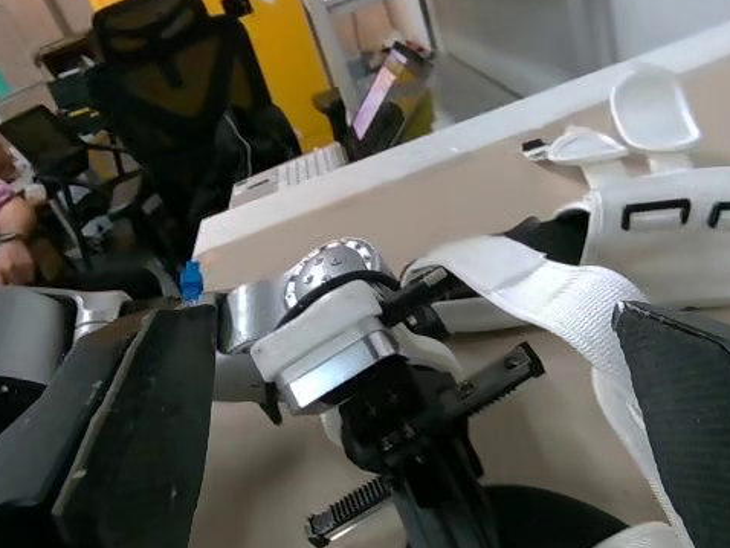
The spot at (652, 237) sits 299 millimetres from the camera.
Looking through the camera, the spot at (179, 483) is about 77 millimetres away.
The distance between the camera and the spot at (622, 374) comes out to 106 millimetres.
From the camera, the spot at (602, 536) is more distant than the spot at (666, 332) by 131 millimetres.
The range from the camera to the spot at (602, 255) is 310 millimetres.
